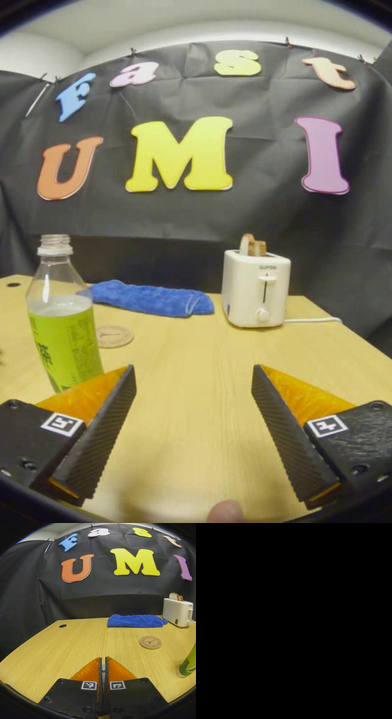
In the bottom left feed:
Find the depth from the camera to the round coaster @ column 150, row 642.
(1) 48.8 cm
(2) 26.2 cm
(2) 26.2 cm
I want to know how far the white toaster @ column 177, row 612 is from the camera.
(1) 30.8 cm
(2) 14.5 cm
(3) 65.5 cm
(1) 30.8 cm
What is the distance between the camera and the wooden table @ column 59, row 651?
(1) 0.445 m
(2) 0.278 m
(2) 0.278 m
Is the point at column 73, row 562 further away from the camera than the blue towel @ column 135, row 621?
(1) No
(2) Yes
(2) Yes
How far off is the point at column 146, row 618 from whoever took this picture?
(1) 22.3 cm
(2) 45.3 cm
(2) 45.3 cm
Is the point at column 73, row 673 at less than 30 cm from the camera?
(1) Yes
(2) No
(1) Yes
